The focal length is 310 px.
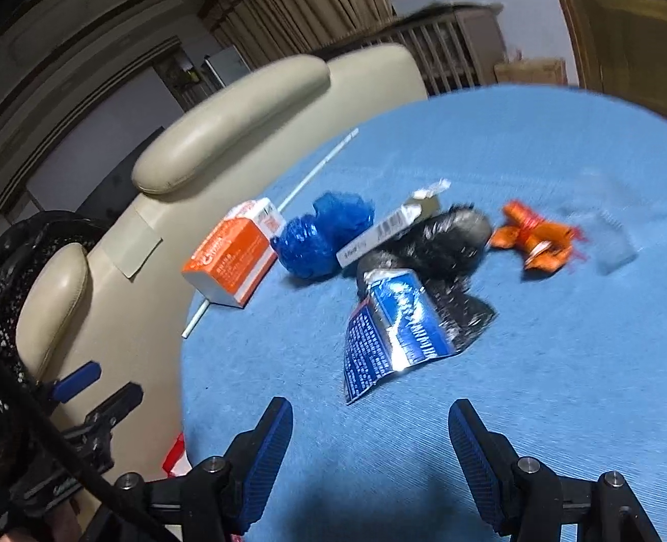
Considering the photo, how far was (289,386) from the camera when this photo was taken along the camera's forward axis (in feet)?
0.828

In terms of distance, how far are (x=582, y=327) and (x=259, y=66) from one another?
4534 millimetres

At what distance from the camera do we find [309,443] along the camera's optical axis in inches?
8.07

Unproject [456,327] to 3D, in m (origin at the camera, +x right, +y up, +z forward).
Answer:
(0.086, -0.038, 0.203)

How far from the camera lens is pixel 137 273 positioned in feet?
1.811

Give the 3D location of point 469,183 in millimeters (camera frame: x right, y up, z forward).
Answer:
(154, 106, 331)

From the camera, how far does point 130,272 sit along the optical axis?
540 millimetres

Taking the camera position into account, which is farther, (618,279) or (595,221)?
(595,221)

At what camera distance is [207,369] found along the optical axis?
0.329m

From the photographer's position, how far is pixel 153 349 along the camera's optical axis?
23.65 inches

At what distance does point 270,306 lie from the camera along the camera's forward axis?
0.348 metres

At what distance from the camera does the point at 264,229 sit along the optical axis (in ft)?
1.290

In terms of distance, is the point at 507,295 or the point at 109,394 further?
the point at 109,394

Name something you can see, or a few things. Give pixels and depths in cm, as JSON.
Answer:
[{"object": "blue wrapper", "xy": [393, 327], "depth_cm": 21.4}]

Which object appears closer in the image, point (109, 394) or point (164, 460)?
point (109, 394)

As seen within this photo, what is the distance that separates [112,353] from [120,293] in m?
0.133

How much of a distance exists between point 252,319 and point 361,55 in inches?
33.01

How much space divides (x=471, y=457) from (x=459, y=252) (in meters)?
0.169
